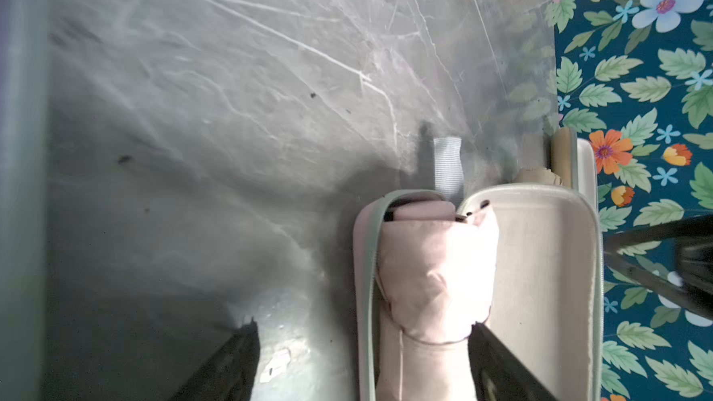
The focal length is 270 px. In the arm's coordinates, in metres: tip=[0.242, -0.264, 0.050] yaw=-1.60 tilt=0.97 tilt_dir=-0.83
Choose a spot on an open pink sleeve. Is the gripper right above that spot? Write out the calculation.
Open pink sleeve: at (365, 275)
Spot straight below the gripper: (307, 313)
Offset right in the picture ≈ 0.013 m
Offset up in the picture ≈ 0.016 m
Picture right, in the arm's axes = (cos(yaw), sin(yaw)) = (cos(-1.60), sin(-1.60)) = (-0.029, -1.000)
Picture up, in the arm's axes = (-sin(yaw), cos(yaw)) = (1.000, -0.029)
Move = offset right × picture right + offset up × picture up = 0.013 × (-0.029, -1.000) + 0.016 × (1.000, -0.029) = (0.016, -0.013) m
Goal = tip + move = (0.242, -0.264) + (0.016, -0.013) = (0.258, -0.277) m
Distance to move = √(0.016² + (-0.013)²) = 0.021 m
Lined up (within 0.02 m)? 0.021 ≥ 0.02, so no
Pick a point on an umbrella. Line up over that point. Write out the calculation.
Umbrella: at (437, 275)
Spot straight below the gripper: (307, 313)
Offset right in the picture ≈ 0.031 m
Offset up in the picture ≈ 0.017 m
Picture right, in the arm's axes = (cos(yaw), sin(yaw)) = (cos(-1.60), sin(-1.60)) = (-0.029, -1.000)
Picture up, in the arm's axes = (-sin(yaw), cos(yaw)) = (1.000, -0.029)
Move = offset right × picture right + offset up × picture up = 0.031 × (-0.029, -1.000) + 0.017 × (1.000, -0.029) = (0.016, -0.031) m
Goal = tip + move = (0.242, -0.264) + (0.016, -0.031) = (0.258, -0.295) m
Distance to move = √(0.016² + (-0.031)²) = 0.035 m
Lined up to begin with (within 0.02 m)? 0.035 ≥ 0.02, so no
